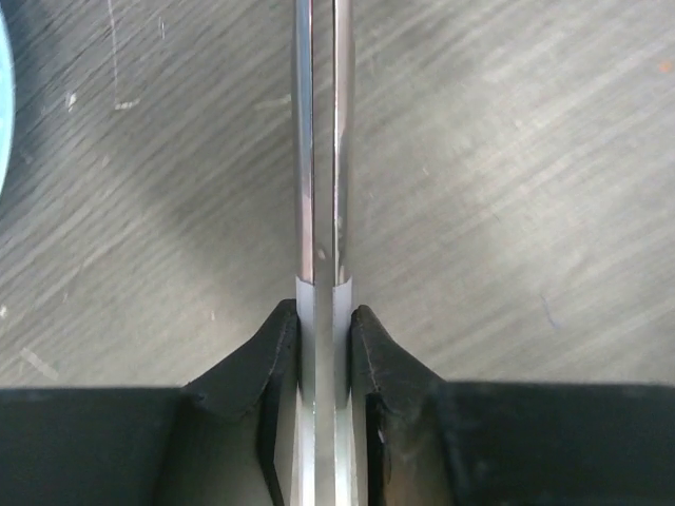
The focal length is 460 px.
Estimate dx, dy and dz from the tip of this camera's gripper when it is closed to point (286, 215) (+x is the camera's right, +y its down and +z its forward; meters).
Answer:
(-0.013, -0.033, 0.008)

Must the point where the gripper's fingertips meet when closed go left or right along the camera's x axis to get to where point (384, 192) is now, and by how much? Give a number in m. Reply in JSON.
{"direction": "right", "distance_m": 0.020}

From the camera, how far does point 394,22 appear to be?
137mm

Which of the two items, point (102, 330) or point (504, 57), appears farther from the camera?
point (102, 330)

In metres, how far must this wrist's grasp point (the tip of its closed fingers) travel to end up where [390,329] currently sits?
0.03

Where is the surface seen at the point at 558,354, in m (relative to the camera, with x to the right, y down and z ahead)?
(0.084, 0.039, 0.173)

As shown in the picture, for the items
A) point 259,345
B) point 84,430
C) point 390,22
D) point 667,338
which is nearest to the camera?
point 84,430

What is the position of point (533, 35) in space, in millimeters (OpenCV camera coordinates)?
(59, -66, 138)

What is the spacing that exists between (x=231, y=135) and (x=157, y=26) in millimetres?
38

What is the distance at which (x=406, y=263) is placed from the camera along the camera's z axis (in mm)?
162

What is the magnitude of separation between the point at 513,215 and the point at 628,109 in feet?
0.15

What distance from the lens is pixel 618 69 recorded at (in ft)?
0.46

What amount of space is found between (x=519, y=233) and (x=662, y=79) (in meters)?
0.06

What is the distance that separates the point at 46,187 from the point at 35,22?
2.02 inches

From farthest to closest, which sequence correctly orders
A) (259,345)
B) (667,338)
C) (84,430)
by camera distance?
1. (667,338)
2. (259,345)
3. (84,430)

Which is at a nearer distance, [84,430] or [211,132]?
[84,430]

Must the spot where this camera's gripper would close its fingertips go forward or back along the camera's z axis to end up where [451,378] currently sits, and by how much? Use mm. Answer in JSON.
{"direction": "forward", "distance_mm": 28}

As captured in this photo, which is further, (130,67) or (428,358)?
(428,358)

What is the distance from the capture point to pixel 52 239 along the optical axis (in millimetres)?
161

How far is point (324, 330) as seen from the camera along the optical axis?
0.432 feet

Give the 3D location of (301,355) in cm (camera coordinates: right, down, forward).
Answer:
(-1.0, 3.0, 13.1)

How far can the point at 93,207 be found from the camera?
157 mm

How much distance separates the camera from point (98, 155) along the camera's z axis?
152mm

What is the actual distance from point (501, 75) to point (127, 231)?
13.5 centimetres

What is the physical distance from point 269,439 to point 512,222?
11.1cm

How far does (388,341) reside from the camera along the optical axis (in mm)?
107

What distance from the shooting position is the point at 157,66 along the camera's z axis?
142mm
